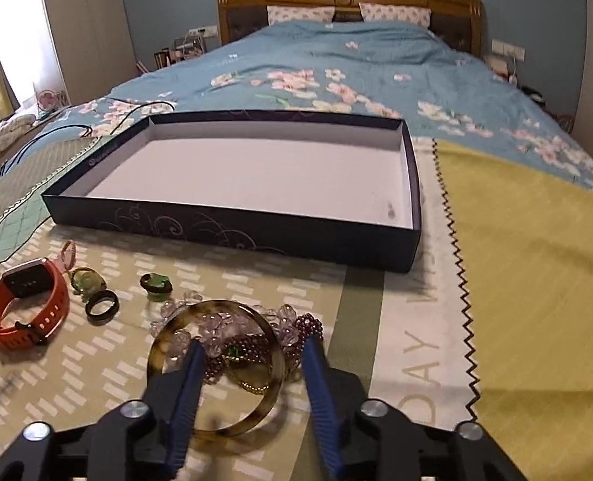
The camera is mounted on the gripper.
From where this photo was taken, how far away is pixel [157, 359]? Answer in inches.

Approx. 5.3 inches

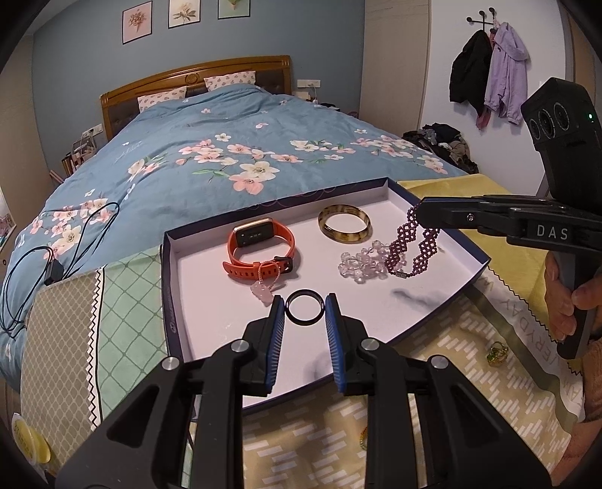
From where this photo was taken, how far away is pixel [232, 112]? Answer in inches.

Approx. 50.7 inches

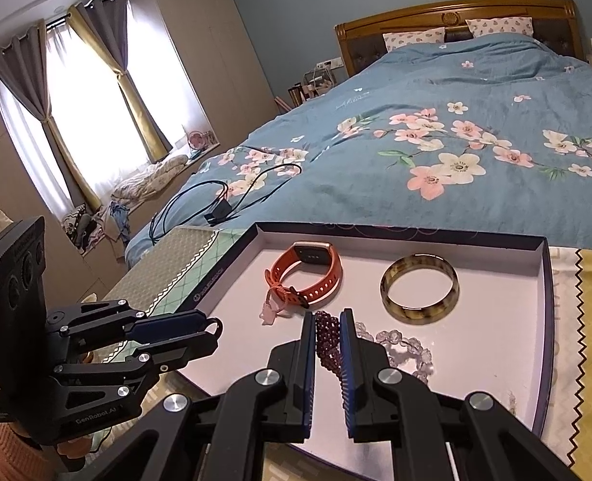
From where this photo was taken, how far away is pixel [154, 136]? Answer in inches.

Approx. 89.3 inches

